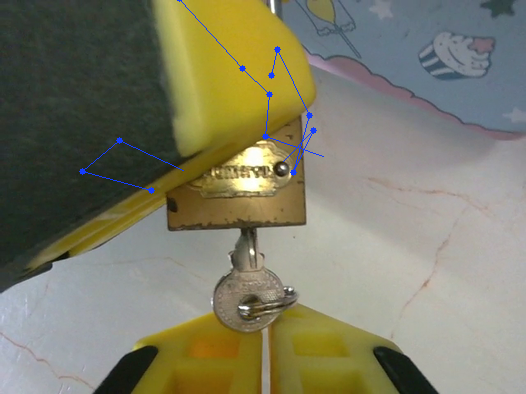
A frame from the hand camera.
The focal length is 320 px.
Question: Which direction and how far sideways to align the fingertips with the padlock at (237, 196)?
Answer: Left: 0.6 centimeters

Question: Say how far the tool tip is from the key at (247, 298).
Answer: 2.9 centimeters

